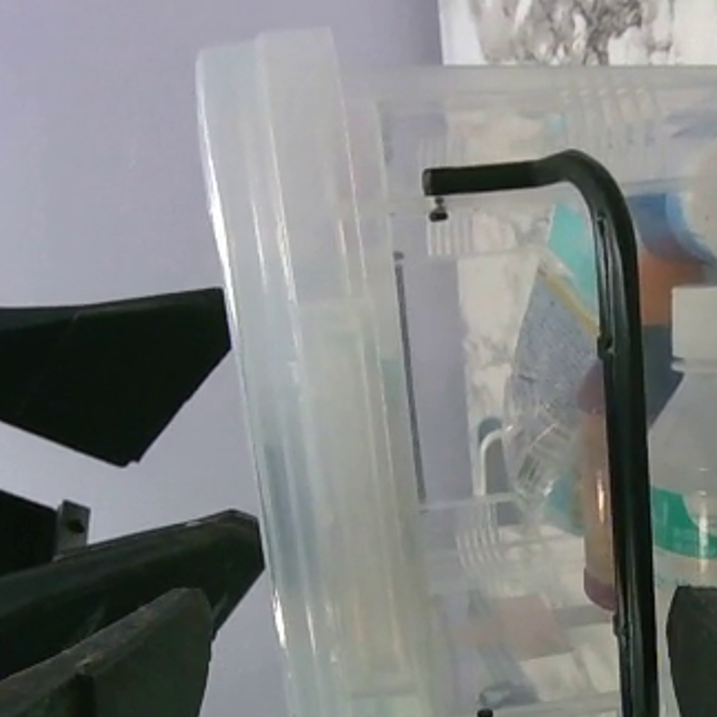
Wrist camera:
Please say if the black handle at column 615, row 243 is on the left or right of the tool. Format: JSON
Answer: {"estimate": "right"}
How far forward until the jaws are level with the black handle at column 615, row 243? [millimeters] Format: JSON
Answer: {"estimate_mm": 35}
